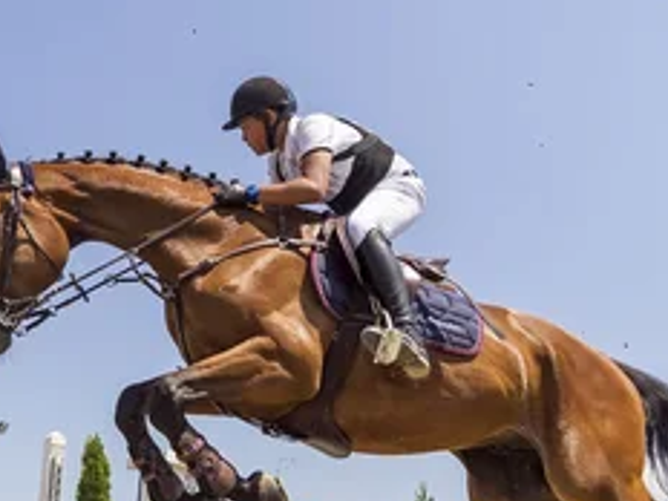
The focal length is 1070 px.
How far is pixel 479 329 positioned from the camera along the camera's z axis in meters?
3.53

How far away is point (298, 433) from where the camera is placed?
10.9 ft

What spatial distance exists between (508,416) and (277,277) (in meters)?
0.92

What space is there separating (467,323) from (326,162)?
68 centimetres

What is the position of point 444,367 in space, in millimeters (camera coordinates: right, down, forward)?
(335, 363, 3380)

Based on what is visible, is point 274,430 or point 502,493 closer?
point 274,430

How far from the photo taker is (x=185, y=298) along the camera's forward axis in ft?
10.8

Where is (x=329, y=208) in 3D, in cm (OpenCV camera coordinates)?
(-2, -14, 375)

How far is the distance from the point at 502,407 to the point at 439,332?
1.32 ft

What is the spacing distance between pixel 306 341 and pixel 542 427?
1.01 m

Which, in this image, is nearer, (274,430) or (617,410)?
(274,430)

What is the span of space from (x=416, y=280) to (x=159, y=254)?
842 mm

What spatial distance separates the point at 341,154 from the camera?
366 centimetres

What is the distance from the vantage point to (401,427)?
3.35 meters

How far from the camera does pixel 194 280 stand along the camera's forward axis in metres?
3.32

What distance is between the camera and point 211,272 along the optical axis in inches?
131

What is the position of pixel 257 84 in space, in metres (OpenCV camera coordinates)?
(-0.27, -0.58, 3.76)

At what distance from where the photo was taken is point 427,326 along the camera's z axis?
335cm

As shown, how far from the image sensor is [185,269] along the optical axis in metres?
3.41

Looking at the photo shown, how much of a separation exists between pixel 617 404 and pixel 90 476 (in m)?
9.13
